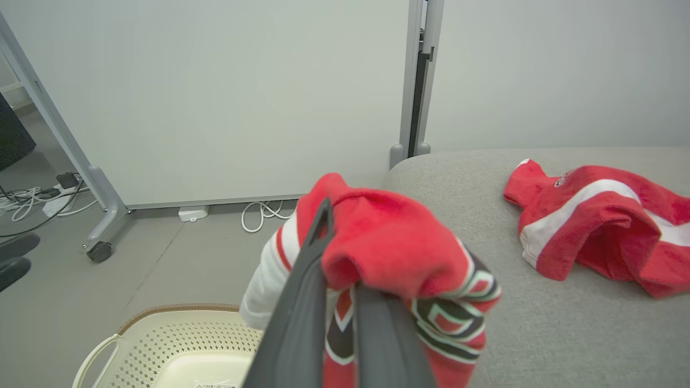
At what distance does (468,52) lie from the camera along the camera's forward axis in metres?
0.626

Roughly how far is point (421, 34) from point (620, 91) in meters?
0.578

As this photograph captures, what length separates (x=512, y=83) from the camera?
0.669 metres

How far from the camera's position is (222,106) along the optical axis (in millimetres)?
697

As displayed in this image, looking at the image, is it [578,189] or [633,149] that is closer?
[578,189]

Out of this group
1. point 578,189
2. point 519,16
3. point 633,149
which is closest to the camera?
point 578,189

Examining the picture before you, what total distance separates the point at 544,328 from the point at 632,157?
42.6cm

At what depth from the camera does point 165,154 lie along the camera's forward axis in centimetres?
77.6

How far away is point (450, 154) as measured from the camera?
19.78 inches

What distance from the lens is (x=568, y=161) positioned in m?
0.428

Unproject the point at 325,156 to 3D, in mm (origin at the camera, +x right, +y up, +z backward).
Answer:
(-53, 111, -794)

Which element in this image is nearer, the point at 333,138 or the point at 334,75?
the point at 334,75

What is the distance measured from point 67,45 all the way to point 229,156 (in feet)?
1.488

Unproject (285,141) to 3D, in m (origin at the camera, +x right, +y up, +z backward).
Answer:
(-0.165, 0.148, -0.762)

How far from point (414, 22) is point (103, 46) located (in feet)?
2.422

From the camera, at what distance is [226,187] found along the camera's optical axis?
0.853 metres

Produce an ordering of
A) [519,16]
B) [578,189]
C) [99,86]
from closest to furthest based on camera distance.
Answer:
[578,189] → [519,16] → [99,86]

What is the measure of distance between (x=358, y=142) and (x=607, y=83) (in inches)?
26.98

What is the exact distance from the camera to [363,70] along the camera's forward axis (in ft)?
2.144

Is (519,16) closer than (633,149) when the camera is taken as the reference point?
No

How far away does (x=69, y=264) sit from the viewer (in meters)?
0.780

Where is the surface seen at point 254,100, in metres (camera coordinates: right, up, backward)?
(-0.233, 0.243, -0.688)

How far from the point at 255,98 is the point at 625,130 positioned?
3.542 feet
